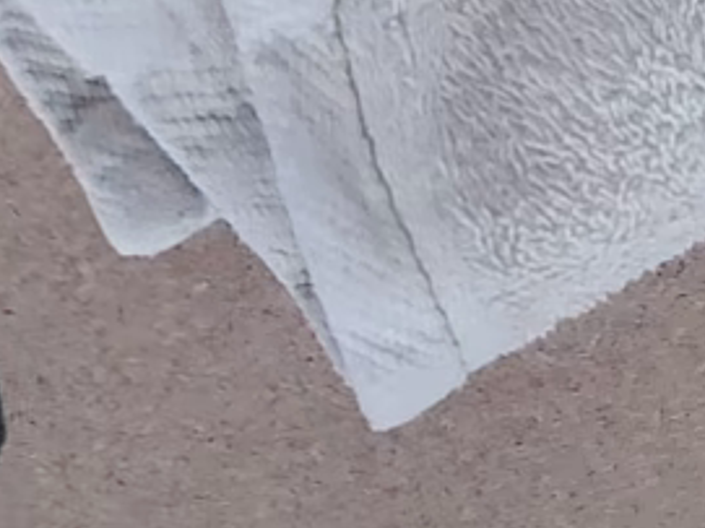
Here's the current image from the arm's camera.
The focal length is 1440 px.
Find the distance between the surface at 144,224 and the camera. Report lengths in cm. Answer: 19.5 cm
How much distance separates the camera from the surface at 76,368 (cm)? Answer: 21.3 cm
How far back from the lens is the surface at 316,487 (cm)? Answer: 21.8 cm
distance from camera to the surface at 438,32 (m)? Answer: 0.157 m
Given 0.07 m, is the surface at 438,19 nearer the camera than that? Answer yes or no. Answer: no
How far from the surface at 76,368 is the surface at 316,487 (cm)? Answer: 4.1 cm
